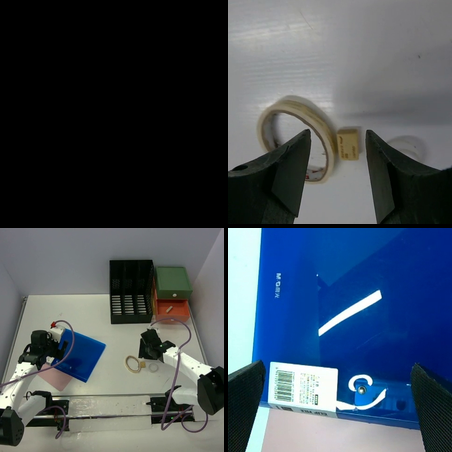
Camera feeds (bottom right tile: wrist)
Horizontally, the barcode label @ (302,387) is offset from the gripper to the left.
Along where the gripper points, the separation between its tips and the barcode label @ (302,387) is 3.8cm.
